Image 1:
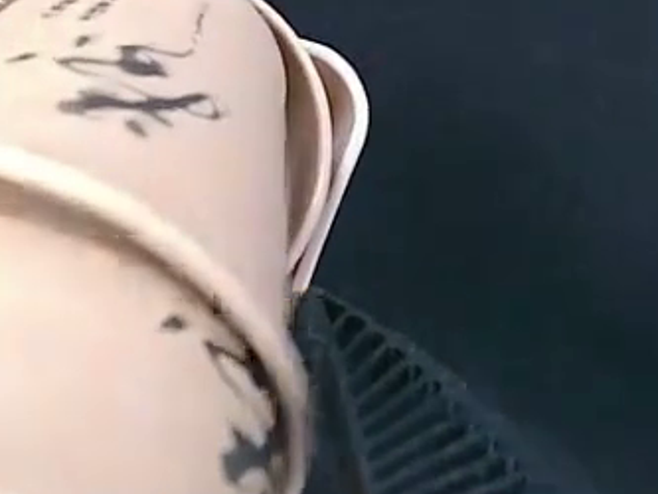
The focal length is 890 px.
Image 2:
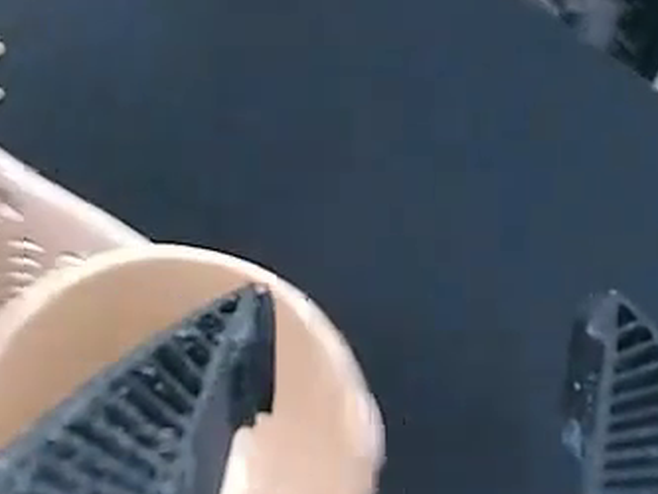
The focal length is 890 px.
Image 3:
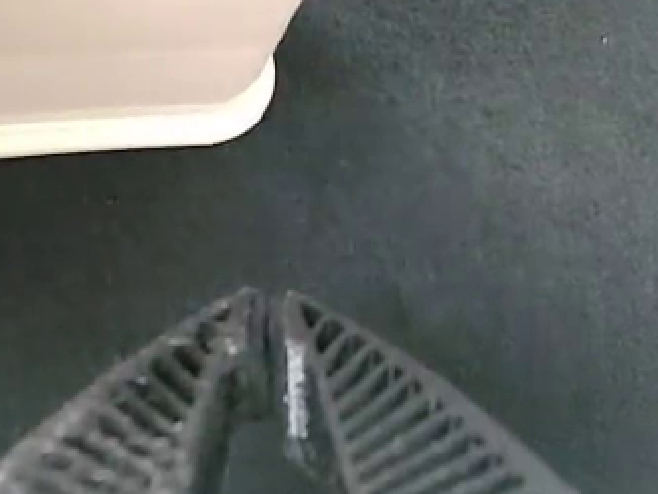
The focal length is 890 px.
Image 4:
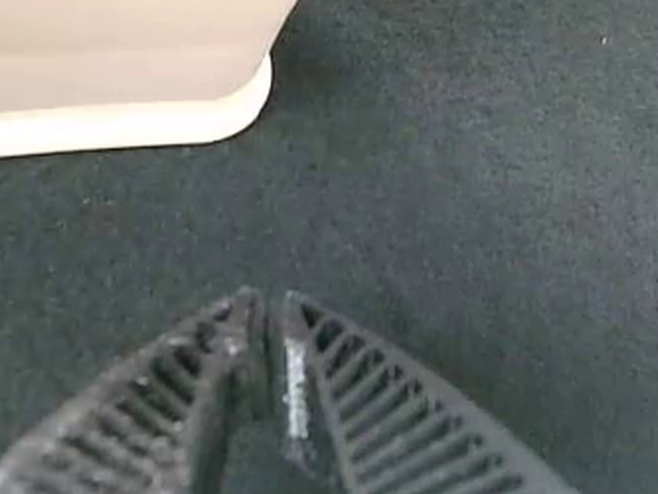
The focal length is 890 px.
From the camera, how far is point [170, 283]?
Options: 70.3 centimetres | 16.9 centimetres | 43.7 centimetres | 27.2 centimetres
16.9 centimetres
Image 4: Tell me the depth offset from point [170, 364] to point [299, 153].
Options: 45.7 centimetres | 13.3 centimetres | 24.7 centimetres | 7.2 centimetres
7.2 centimetres
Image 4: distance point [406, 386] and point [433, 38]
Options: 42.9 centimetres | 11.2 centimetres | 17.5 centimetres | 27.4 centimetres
11.2 centimetres
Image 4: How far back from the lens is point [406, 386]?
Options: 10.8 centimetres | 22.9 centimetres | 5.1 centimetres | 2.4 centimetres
10.8 centimetres
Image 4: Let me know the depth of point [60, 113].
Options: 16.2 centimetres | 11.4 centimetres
16.2 centimetres
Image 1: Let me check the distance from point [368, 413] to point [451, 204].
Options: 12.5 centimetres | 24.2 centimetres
24.2 centimetres
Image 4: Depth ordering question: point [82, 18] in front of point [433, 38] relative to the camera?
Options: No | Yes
Yes
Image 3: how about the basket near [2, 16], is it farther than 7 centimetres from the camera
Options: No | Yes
Yes
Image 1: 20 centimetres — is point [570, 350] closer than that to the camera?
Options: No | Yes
No
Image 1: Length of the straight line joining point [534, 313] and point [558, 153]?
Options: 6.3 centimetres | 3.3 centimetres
6.3 centimetres
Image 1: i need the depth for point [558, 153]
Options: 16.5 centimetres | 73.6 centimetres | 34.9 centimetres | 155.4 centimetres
34.9 centimetres
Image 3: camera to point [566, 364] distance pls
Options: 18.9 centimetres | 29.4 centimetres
18.9 centimetres
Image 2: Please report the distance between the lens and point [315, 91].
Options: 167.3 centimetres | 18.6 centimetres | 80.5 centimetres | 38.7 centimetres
38.7 centimetres
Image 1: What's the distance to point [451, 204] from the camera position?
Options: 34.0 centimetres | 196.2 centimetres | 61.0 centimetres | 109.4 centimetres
34.0 centimetres
